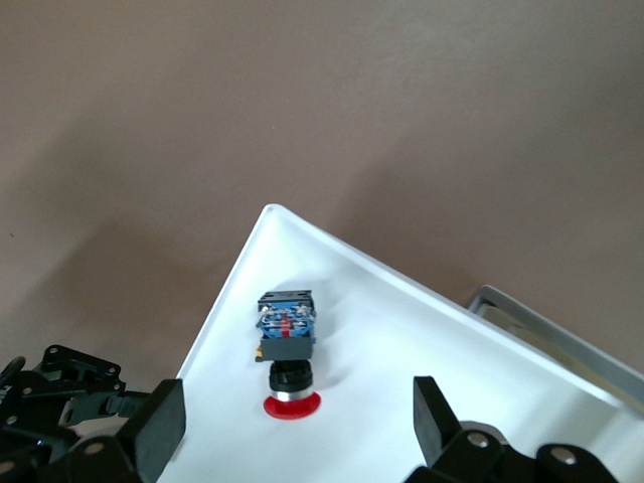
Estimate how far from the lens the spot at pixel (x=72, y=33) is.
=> Estimated at 384 mm.
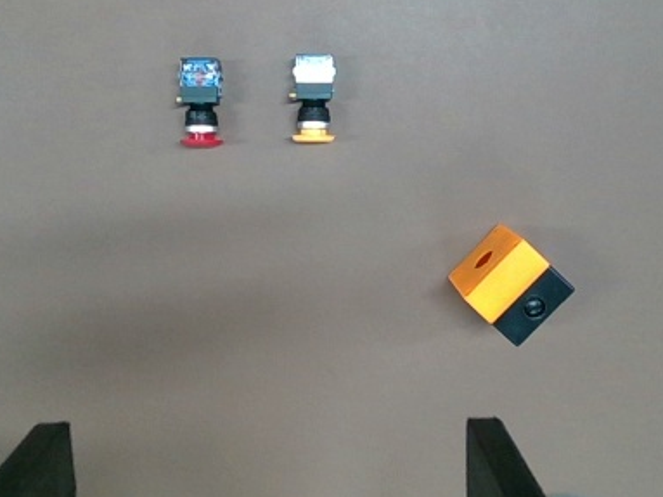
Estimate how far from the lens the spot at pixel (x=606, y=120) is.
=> Estimated at 619 mm.
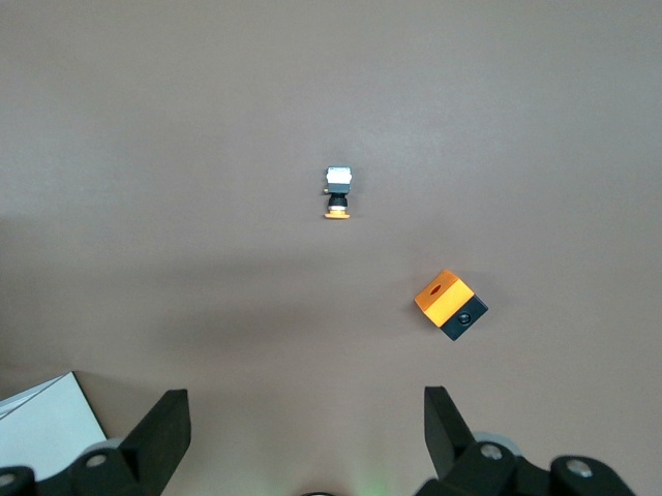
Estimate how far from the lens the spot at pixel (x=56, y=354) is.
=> Estimated at 667 mm.
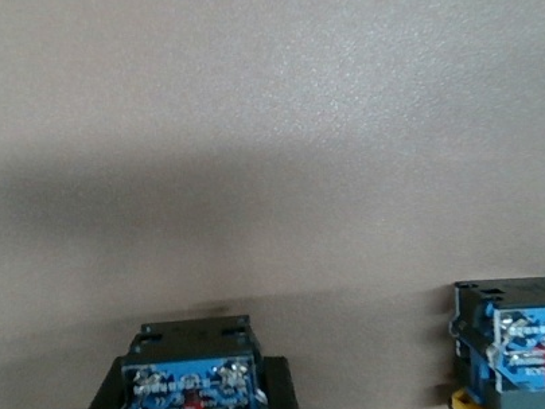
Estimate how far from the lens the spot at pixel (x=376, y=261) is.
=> Estimated at 163 mm.
